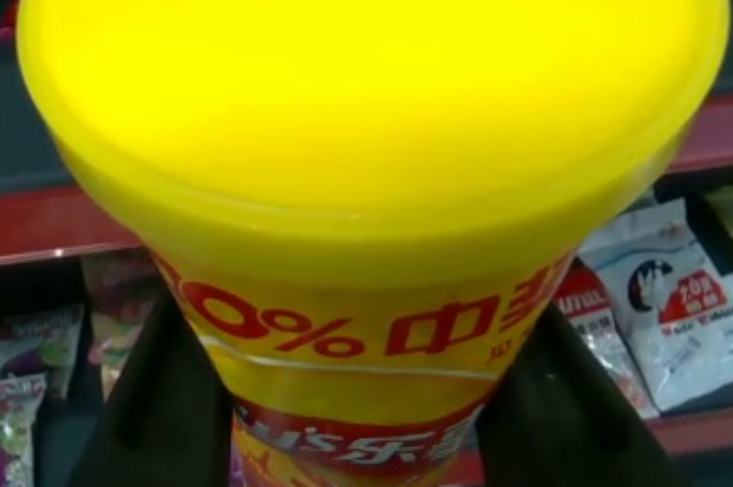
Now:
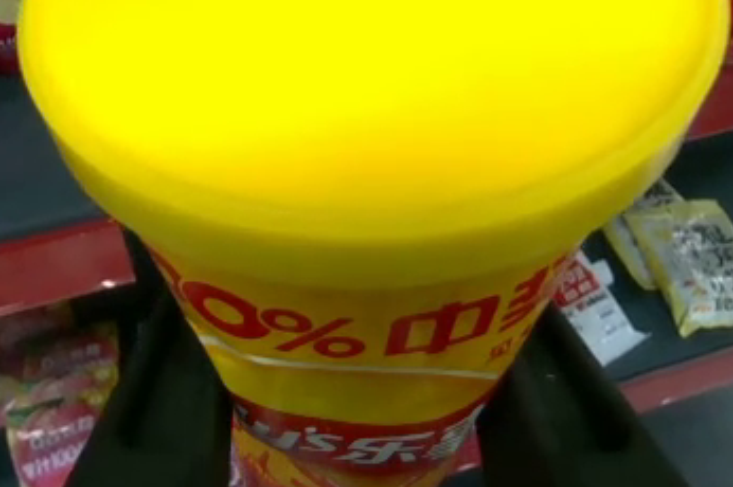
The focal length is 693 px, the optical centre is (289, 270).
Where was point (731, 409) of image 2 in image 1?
out of view
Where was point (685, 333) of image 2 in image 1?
out of view
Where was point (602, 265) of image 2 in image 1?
[732, 279]
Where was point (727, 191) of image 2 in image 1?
out of view
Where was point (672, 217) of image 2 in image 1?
out of view
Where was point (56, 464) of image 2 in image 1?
hidden
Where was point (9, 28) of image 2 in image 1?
out of view
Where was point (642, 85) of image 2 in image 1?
on the gripper
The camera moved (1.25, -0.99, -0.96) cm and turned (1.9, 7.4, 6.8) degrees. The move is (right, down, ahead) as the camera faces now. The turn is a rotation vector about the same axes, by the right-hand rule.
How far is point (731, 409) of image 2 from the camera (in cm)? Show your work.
Match in image 1: out of view, so can't triangulate
Estimated depth ≈ 115.1 cm
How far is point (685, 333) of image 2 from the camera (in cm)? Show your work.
Match in image 1: out of view, so can't triangulate
Estimated depth ≈ 79.5 cm
